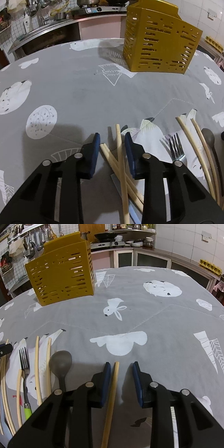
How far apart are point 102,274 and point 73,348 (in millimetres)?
260

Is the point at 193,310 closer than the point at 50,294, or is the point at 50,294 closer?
the point at 193,310

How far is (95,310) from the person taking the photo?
0.194 m

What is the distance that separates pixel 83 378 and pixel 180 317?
191mm

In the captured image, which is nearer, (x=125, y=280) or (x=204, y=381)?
(x=204, y=381)

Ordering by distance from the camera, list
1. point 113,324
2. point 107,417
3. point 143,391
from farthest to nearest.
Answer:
point 113,324 → point 107,417 → point 143,391

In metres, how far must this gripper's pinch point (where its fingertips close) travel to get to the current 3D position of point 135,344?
0.036

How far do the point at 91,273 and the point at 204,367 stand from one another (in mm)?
280

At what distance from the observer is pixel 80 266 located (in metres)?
0.177

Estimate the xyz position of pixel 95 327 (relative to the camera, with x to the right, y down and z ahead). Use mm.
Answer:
(-26, -13, 167)

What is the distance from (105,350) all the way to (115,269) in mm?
315

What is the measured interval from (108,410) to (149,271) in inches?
15.71

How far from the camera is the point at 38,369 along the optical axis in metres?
0.127

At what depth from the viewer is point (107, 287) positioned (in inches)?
9.80

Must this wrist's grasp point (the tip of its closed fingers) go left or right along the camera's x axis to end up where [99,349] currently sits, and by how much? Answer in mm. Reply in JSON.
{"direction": "left", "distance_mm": 29}

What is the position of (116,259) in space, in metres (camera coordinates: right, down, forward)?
(0.030, -0.936, 1.053)

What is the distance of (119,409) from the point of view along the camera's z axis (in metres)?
0.094

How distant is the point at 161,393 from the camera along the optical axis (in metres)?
0.061

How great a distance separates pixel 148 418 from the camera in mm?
84

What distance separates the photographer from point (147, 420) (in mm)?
83

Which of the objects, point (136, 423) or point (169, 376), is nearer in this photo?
point (136, 423)

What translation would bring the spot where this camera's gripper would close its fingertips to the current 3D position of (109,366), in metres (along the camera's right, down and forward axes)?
(-0.015, -0.003, -0.011)

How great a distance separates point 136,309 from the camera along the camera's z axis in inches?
7.38

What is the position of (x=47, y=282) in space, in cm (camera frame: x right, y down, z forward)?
(-15.1, -12.2, 19.1)

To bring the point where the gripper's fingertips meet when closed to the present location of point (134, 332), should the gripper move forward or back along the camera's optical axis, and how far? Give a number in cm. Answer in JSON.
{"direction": "forward", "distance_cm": 2.8}

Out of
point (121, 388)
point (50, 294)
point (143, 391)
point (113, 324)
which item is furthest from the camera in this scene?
point (50, 294)

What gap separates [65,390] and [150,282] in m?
0.313
